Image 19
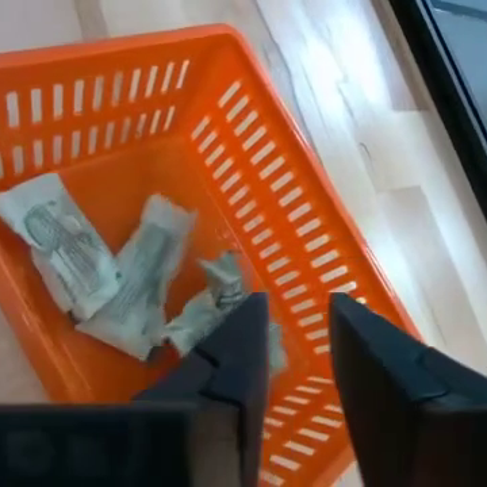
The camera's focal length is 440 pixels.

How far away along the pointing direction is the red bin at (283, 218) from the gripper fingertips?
79 mm
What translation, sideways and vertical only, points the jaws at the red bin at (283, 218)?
left: 4 mm, then up: 0 mm
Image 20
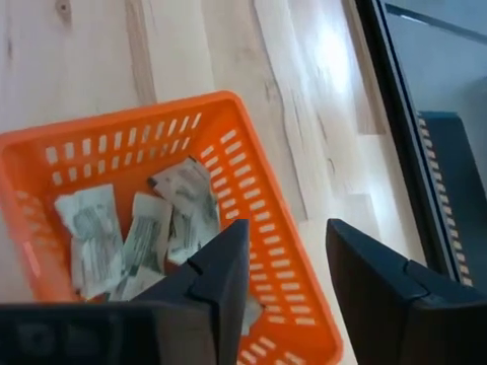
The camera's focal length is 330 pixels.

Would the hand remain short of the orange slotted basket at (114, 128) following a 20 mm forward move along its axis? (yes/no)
yes
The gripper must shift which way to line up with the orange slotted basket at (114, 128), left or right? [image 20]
left
